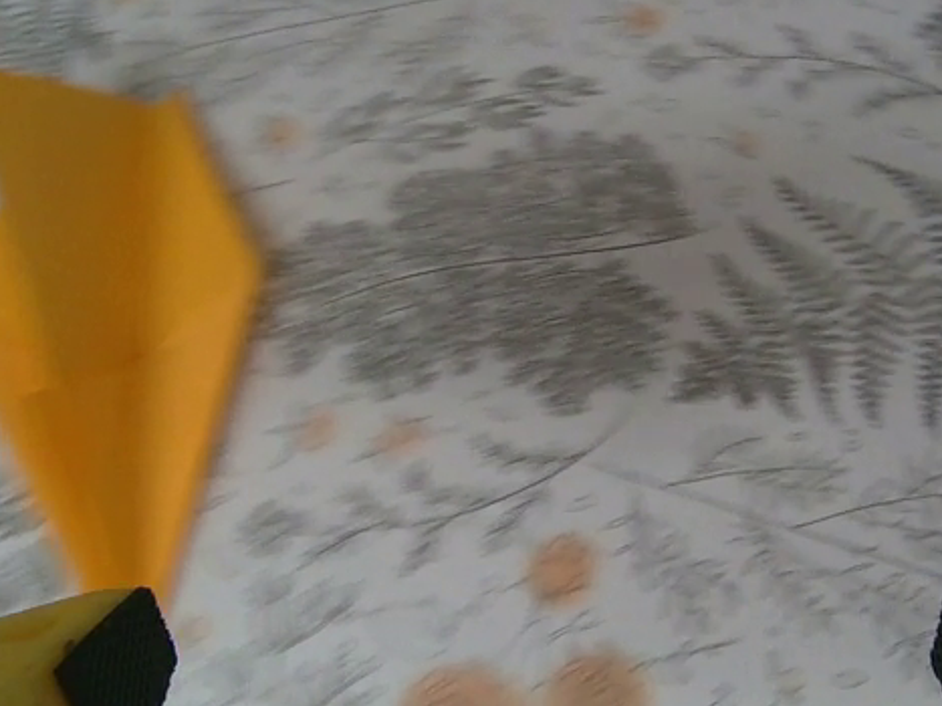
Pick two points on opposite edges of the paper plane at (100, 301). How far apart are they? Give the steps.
Physical size ≈ 16.7 cm
Endpoints: (80, 582), (115, 97)
Size in the image = √((115 − 80)² + (582 − 97)²) = 486 px
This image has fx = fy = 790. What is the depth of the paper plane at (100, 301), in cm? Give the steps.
Depth = focal length × physical size ÷ size in the image = 790 × 16.7 ÷ 486 = 27.1 cm
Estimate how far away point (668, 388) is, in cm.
25.8
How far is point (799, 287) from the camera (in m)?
0.266
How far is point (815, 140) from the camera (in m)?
0.284
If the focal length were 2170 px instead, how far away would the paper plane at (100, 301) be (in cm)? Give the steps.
Depth = focal length × physical size ÷ size in the image = 2170 × 16.7 ÷ 486 = 74.6 cm
